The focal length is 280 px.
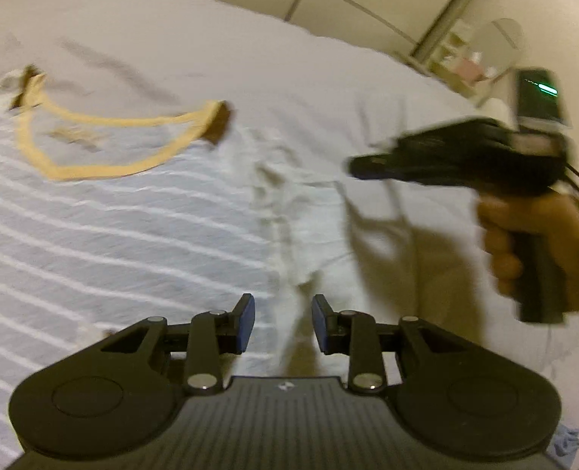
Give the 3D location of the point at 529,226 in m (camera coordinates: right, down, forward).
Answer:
(0.145, -0.005, 0.124)

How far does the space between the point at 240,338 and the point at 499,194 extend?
16.5cm

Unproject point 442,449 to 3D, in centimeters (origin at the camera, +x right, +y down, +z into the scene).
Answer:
(2.9, 4.0, 3.5)

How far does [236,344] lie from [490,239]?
167 mm

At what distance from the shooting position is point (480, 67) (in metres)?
1.01

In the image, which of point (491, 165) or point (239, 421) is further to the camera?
point (491, 165)

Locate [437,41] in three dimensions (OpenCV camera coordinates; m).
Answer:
(0.853, -1.119, 1.170)

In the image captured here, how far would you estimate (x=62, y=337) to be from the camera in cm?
10.1

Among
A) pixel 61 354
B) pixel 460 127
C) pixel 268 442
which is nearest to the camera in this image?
pixel 268 442

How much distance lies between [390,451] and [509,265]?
162mm

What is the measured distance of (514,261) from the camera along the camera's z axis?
0.14 meters

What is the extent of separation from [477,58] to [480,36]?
15.8 centimetres

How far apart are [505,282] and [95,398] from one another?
0.22 metres

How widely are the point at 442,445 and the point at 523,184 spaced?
0.16 metres

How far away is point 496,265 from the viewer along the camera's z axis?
0.15 metres

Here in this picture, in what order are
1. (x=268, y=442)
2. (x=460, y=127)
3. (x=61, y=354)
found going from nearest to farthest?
(x=268, y=442) → (x=61, y=354) → (x=460, y=127)

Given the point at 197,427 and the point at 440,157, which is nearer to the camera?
the point at 197,427

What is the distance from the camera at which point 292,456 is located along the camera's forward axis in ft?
0.13

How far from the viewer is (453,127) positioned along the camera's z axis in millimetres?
139

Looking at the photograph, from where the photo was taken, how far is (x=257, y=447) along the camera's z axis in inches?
1.63

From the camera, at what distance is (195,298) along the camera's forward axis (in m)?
0.15

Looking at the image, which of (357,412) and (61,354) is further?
(61,354)

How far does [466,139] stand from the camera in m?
0.13
